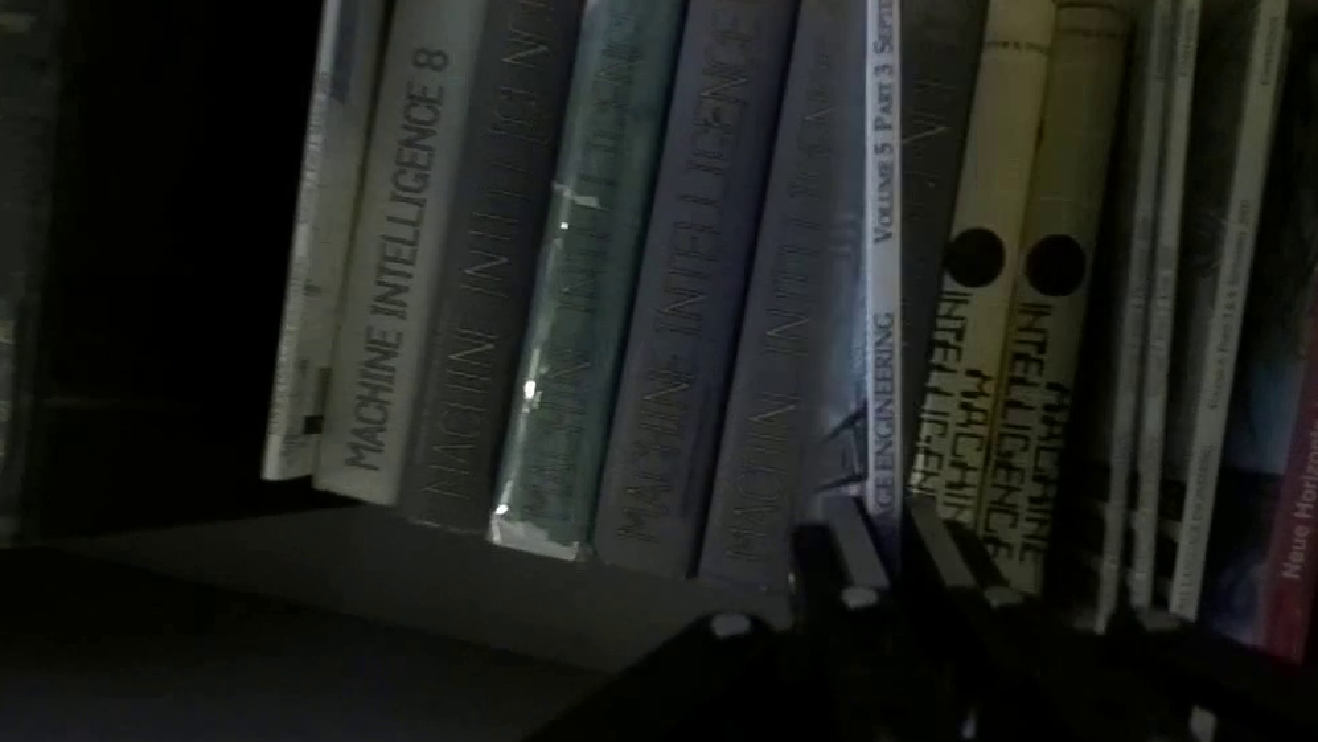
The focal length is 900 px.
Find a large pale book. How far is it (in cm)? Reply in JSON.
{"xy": [426, 56], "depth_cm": 37.4}
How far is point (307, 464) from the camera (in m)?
0.38
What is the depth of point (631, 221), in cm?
36.5
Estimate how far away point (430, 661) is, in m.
0.50
